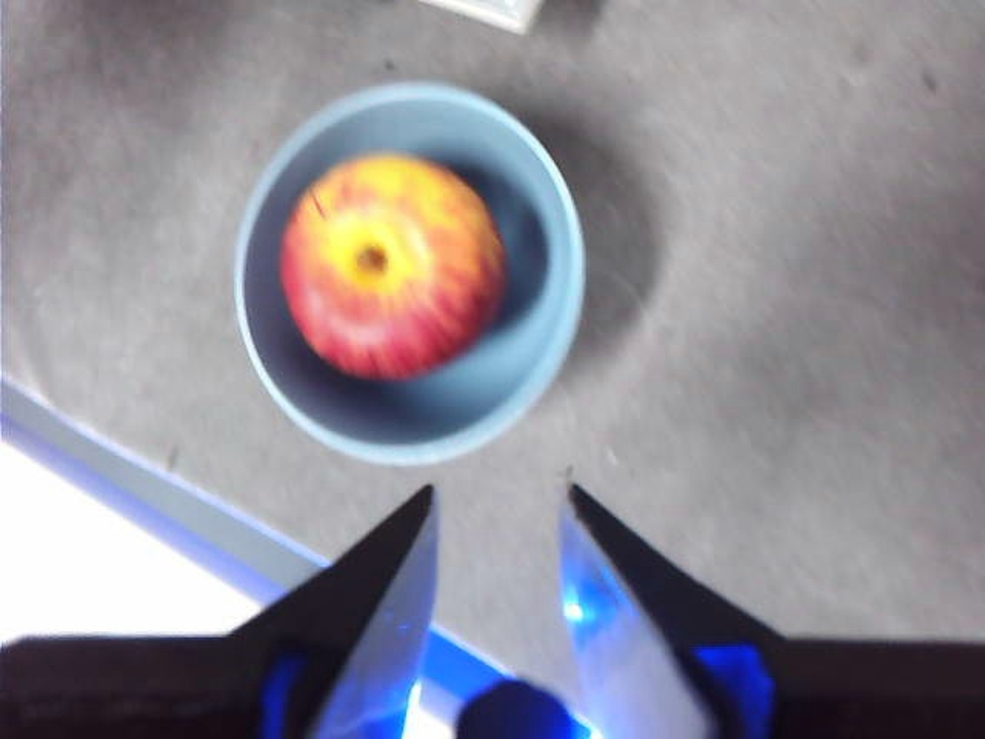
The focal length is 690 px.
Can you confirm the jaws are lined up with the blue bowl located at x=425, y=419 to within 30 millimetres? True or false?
False

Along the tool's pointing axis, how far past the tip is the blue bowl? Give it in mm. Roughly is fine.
111 millimetres more.

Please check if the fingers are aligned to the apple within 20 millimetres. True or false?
False

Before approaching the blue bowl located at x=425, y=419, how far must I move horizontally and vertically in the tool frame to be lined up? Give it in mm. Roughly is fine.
It's 28 millimetres left and 35 millimetres down in the gripper's frame.

